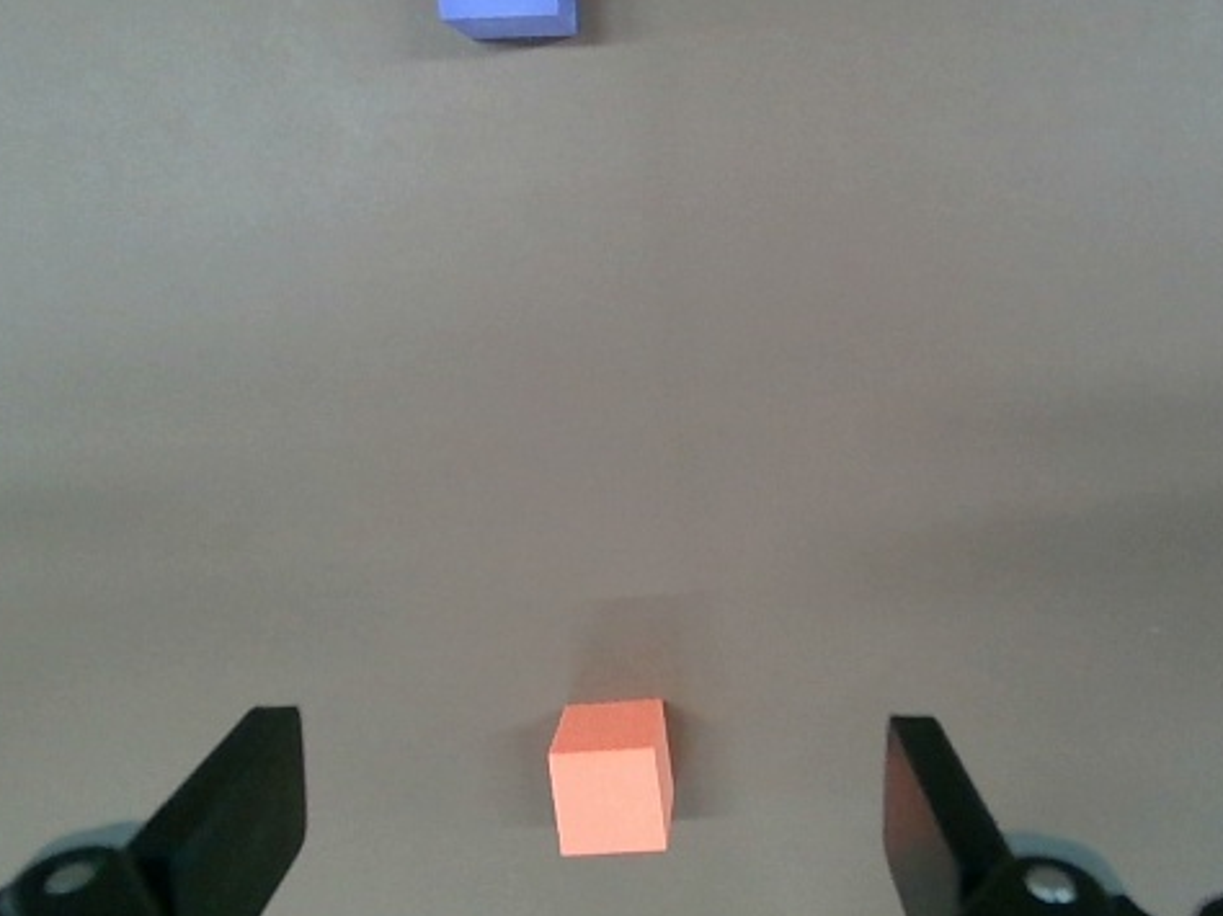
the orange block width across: 6 cm
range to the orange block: 55 cm
